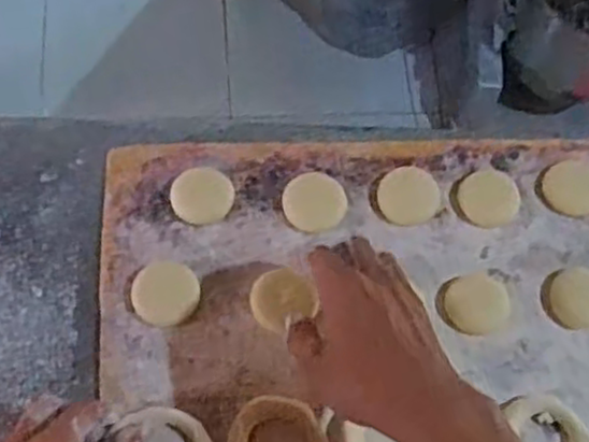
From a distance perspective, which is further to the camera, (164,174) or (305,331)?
(164,174)

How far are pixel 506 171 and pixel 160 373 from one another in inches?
11.60

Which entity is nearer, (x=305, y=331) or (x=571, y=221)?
(x=305, y=331)

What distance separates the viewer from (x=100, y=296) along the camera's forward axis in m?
0.53

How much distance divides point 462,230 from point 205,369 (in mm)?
207

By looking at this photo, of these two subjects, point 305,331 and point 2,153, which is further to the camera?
point 2,153

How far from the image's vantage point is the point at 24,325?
52.3 centimetres

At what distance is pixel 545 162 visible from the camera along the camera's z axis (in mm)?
593

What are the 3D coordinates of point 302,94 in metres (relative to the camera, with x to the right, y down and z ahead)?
(0.018, -0.288, 1.849)

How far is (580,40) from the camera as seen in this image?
1614 mm

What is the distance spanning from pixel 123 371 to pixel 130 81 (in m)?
1.32

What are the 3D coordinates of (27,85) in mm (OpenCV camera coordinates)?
(-567, -283, 1695)

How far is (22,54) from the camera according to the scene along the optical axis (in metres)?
1.75

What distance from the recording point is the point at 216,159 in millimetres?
581

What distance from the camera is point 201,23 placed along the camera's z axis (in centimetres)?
183.3

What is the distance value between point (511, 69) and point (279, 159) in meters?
1.19

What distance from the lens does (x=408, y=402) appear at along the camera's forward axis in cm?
38.9

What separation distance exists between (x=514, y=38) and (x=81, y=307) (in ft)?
4.27

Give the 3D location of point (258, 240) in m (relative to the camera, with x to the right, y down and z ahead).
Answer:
(-0.025, 0.015, 0.553)

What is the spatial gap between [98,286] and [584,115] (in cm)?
139.0

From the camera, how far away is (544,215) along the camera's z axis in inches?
22.58
